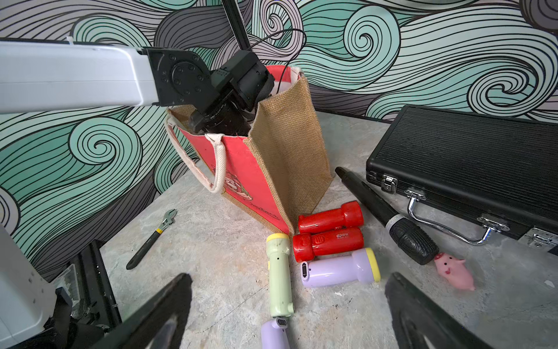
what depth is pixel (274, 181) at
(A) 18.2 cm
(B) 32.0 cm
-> B
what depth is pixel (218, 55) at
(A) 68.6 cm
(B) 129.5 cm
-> A
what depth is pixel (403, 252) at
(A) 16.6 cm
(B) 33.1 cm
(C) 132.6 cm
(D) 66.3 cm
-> B
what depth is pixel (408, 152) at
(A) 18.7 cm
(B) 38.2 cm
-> B
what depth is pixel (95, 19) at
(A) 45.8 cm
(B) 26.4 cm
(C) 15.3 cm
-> A
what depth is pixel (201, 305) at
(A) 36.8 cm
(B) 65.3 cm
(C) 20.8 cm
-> A
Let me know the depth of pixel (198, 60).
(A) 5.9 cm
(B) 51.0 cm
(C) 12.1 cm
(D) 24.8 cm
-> D
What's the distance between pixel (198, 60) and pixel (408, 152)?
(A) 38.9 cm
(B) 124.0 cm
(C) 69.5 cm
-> A
